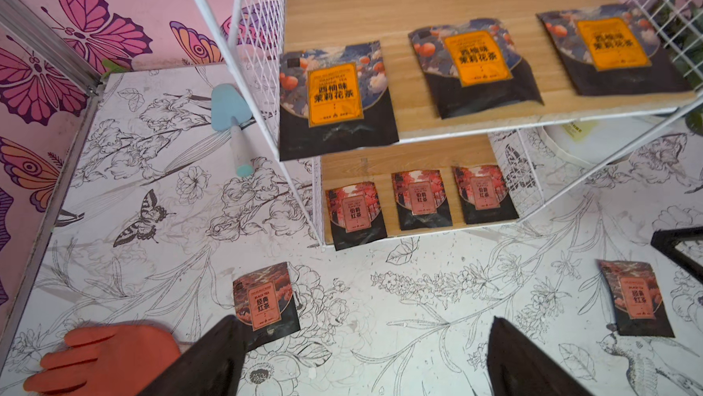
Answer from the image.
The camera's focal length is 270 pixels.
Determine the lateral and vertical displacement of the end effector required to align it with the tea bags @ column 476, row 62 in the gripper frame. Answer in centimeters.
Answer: Right: 8.2 cm; up: 7.2 cm.
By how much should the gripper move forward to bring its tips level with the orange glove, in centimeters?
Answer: 13.3 cm.
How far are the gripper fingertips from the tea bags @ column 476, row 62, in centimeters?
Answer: 18.7 cm.
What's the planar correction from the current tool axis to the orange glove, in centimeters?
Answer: Left: 32.2 cm; down: 24.5 cm.
